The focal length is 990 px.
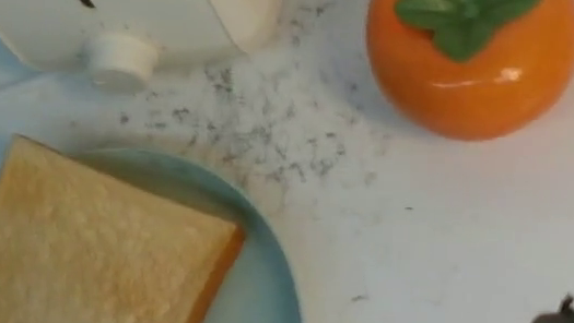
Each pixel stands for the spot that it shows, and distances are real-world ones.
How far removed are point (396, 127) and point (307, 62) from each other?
0.180ft

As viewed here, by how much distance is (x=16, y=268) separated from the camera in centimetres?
40.7

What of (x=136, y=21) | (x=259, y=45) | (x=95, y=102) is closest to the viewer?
(x=136, y=21)

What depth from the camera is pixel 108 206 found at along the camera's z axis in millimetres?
405

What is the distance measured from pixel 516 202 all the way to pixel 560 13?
0.077 m

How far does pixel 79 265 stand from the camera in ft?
1.313

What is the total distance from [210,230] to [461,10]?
13.0 cm

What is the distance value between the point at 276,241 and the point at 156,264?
51 mm

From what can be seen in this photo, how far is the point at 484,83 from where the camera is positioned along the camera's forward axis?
37.0cm

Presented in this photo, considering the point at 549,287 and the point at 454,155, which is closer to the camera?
the point at 549,287

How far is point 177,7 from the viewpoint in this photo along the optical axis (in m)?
0.399

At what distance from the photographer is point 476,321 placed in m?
0.385

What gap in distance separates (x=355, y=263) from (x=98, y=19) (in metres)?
0.147

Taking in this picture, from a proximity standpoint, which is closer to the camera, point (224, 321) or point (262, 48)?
point (224, 321)

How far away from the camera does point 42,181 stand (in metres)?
0.415

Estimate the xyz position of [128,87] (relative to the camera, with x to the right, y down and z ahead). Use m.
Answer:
(-0.069, -0.032, 0.430)

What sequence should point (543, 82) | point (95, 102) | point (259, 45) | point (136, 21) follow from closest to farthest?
point (543, 82)
point (136, 21)
point (259, 45)
point (95, 102)

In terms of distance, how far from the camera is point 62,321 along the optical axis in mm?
396

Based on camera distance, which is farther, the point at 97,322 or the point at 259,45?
the point at 259,45

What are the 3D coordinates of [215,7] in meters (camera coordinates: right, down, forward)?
(-0.029, -0.063, 0.400)

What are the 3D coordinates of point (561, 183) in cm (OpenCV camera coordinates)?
(10.7, 0.9, 39.8)

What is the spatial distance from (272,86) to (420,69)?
0.096m

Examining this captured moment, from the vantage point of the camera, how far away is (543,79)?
37.2 cm
